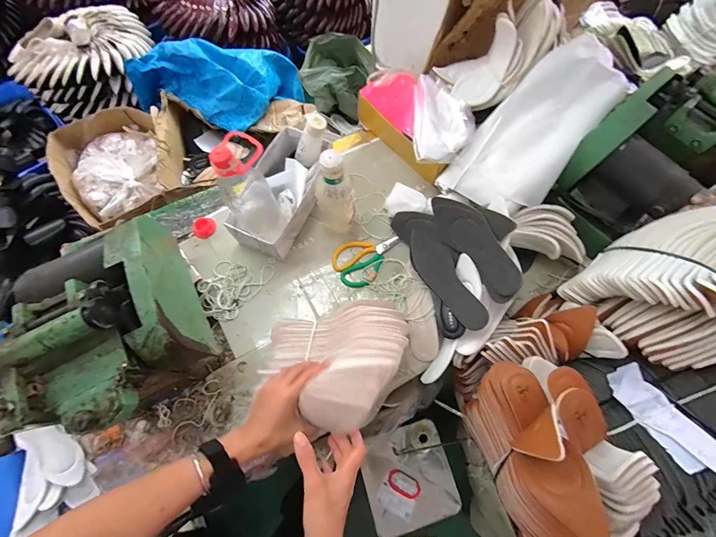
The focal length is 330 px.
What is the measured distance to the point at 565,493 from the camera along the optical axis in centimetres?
41.0

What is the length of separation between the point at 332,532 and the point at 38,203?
1535 millimetres

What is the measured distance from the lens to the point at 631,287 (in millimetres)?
507

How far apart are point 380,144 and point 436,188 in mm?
190

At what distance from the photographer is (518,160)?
65.2cm

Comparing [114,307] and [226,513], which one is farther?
[226,513]

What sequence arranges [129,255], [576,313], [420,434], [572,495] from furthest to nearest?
[420,434] > [576,313] > [129,255] > [572,495]

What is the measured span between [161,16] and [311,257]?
4.854 ft

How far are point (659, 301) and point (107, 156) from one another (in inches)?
62.35

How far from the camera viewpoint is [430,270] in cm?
66.7

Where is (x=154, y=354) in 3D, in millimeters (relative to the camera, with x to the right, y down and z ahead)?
(-282, 119, 451)

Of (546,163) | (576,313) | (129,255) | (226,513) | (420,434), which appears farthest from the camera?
(226,513)

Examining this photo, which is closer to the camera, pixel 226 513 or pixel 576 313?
pixel 576 313

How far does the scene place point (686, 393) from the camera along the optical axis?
19.30 inches

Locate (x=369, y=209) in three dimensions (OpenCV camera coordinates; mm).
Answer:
(29, -141, 778)

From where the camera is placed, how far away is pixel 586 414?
428 millimetres

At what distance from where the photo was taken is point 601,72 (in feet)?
1.972

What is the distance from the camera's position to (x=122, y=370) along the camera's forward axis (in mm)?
427

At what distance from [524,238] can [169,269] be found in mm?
673

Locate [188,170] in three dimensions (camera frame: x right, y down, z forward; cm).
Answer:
(-60.5, -35.2, 116.5)

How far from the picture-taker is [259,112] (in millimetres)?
1261

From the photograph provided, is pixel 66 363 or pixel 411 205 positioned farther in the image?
pixel 411 205

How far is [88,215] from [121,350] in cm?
99.8
